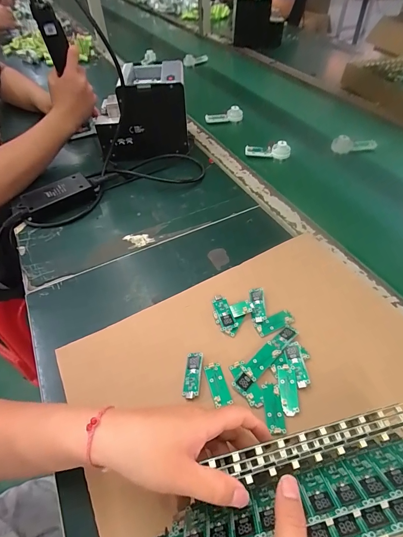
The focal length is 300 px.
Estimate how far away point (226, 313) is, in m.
0.387
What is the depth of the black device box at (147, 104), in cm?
62.7
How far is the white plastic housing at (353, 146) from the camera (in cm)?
64.5
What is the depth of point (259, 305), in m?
0.391
